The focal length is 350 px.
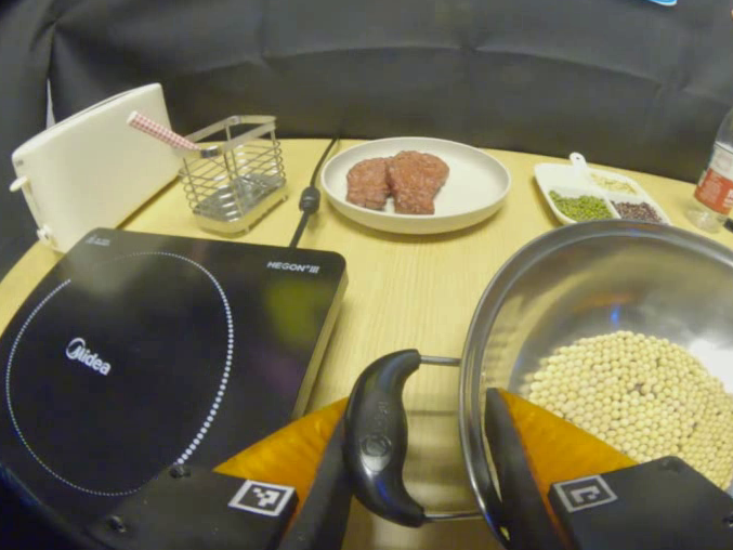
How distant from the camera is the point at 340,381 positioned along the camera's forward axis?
226 mm

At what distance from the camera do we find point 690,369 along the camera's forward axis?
16.5cm

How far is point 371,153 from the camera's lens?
43.7 centimetres

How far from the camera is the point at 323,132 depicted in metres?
0.522

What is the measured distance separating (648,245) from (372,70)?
1.464 feet

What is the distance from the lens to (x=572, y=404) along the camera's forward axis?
17.6 cm

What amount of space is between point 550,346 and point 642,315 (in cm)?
9.1

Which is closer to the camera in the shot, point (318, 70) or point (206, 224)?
point (206, 224)

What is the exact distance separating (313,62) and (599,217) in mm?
472

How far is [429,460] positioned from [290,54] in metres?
0.591

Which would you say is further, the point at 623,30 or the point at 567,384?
the point at 623,30

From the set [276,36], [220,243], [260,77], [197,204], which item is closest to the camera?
[220,243]

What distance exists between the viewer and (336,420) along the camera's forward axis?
12.9cm

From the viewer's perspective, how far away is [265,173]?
0.373 m

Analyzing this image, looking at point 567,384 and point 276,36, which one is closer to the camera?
point 567,384

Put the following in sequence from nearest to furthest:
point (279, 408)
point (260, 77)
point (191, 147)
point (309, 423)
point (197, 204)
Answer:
1. point (309, 423)
2. point (279, 408)
3. point (191, 147)
4. point (197, 204)
5. point (260, 77)

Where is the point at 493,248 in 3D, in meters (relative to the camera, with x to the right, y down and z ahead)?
(0.121, -0.028, 0.314)

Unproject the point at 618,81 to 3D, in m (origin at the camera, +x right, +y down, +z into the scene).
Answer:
(0.357, -0.319, 0.326)

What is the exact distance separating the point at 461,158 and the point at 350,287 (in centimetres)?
26.7

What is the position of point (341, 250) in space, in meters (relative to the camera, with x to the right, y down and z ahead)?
(-0.024, -0.026, 0.327)

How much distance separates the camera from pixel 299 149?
1.667 ft

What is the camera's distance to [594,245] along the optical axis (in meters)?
0.194

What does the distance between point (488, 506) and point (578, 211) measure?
352mm
